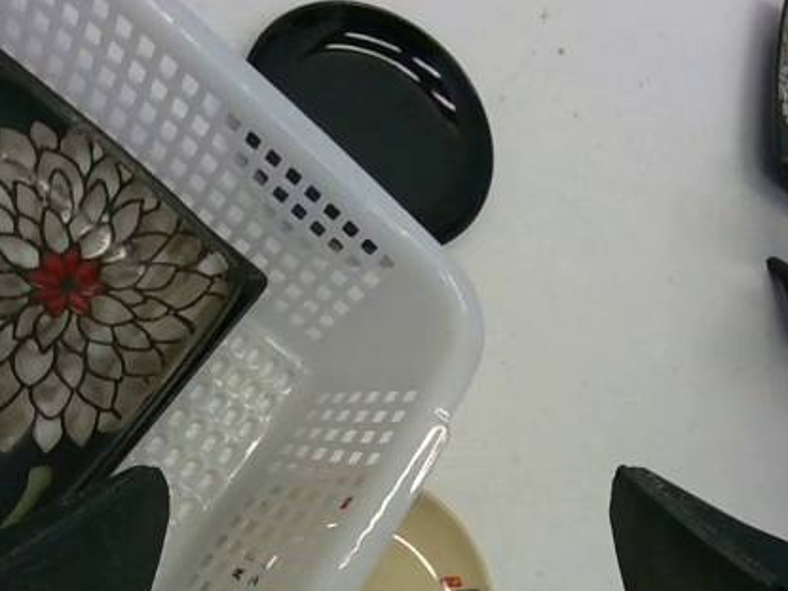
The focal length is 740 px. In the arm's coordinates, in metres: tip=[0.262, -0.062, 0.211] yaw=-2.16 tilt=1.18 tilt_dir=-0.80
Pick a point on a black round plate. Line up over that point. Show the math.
Black round plate: at (382, 88)
Where the gripper would land: (198, 541)
Gap right in the image ~ 0.084 m
Gap up in the image ~ 0.254 m
Image right, in the arm's axes = (cos(yaw), sin(yaw)) = (cos(-2.16), sin(-2.16)) = (-0.556, -0.831)
Image up, in the arm's axes = (-sin(yaw), cos(yaw)) = (0.831, -0.556)
Move = gap right * image right + gap up * image up = 0.084 * (-0.556, -0.831) + 0.254 * (0.831, -0.556) = (0.164, -0.211) m
New position = tip + move = (0.262, -0.062) + (0.164, -0.211) = (0.426, -0.273) m
Length of the move = sqrt(0.164**2 + (-0.211)**2) = 0.267 m
Lined up to begin with (within 0.02 m)? 0.267 >= 0.02, so no
